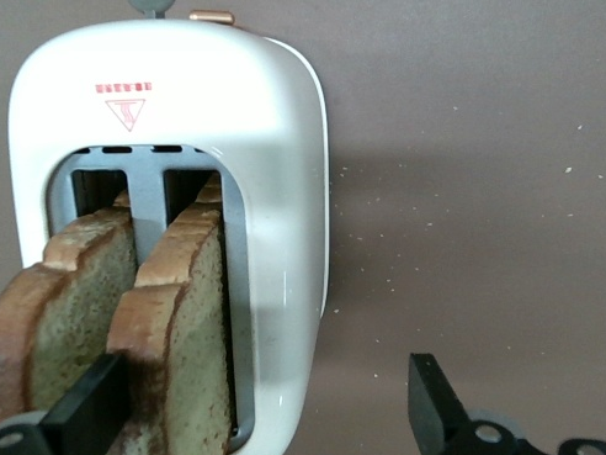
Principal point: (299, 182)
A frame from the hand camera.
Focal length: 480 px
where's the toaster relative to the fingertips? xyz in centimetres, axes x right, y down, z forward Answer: [-5.3, -9.3, 2.6]
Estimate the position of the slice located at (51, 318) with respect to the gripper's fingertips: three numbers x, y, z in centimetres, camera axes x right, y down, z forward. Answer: [-7.2, -1.7, -0.8]
